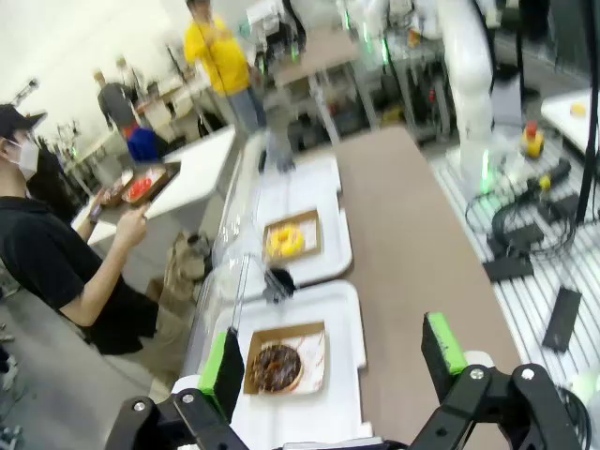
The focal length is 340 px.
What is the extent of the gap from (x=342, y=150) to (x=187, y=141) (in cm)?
374.8

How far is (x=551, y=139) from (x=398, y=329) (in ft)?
2.895

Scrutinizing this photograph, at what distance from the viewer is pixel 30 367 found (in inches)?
91.04

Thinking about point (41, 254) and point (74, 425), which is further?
point (74, 425)

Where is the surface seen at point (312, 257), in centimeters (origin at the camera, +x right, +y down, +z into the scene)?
(3.0, 6.0, 74.0)

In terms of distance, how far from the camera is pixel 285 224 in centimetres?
85.8

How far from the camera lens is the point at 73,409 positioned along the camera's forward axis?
5.837 ft

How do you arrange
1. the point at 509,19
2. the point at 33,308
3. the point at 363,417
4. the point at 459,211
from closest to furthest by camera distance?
the point at 363,417 < the point at 459,211 < the point at 509,19 < the point at 33,308

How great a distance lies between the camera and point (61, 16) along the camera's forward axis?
3.291 metres

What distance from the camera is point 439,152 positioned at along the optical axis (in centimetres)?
246.8

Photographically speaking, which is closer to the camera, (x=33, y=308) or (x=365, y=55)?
(x=365, y=55)

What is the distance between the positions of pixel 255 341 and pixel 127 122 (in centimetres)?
476.1

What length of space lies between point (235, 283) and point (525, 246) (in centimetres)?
66.9

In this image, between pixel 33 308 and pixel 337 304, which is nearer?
pixel 337 304

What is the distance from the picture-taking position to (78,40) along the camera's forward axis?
3.591 m

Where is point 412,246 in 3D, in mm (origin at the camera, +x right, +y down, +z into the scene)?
(232, 34, 673)

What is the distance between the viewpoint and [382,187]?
33.09 inches

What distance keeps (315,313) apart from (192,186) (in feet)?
3.211

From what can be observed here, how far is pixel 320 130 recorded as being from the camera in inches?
107.04

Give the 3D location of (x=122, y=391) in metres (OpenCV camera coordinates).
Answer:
(-1.113, 1.019, 1.773)

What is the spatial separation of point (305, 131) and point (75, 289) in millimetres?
2310

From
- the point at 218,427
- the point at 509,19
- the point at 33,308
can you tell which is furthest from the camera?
the point at 33,308

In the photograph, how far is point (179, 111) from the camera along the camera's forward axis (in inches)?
158.13
